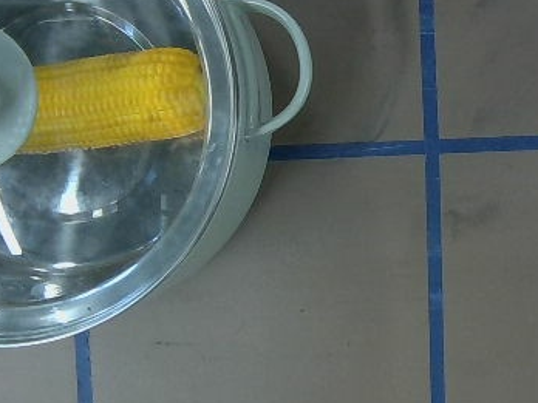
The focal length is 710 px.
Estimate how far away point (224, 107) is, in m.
0.358
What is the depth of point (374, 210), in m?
0.486
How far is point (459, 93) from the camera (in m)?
0.482
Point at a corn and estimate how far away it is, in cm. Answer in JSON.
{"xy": [143, 96], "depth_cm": 38.6}
